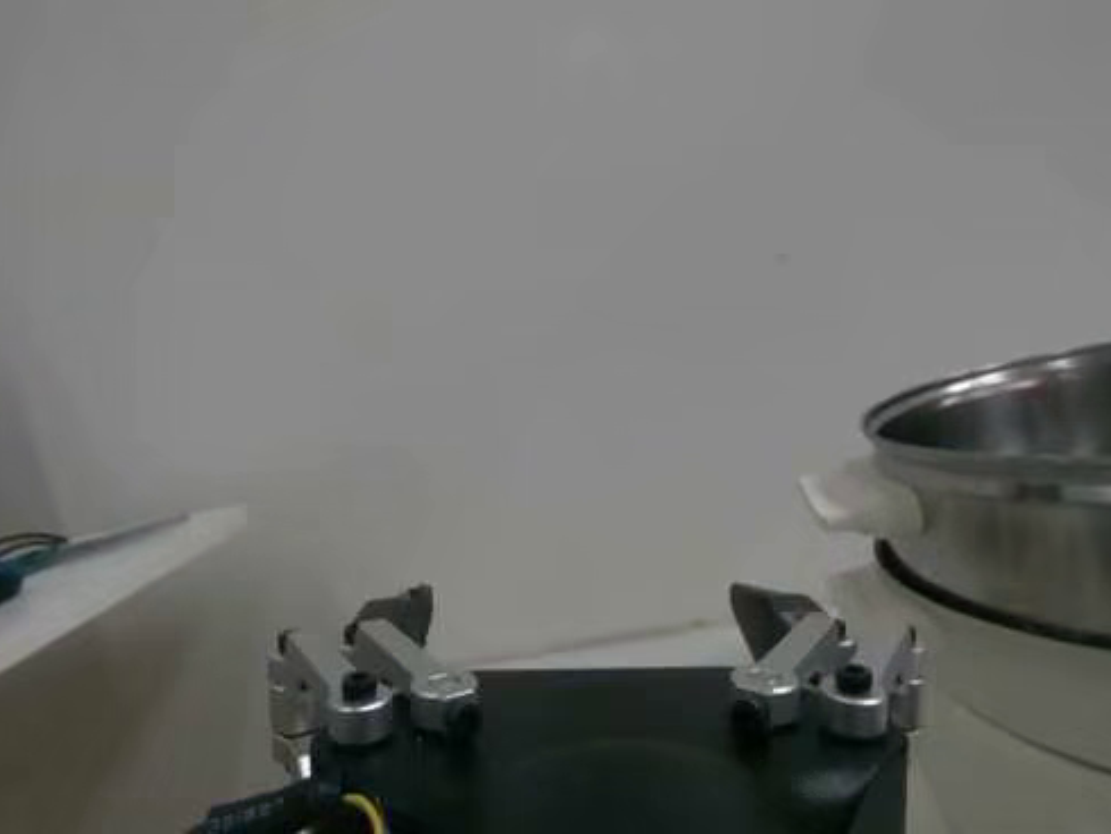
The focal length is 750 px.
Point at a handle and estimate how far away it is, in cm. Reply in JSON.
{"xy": [867, 504], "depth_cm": 35.4}
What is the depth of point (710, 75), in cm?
65.3
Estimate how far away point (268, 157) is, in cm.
70.7
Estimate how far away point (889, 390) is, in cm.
67.2
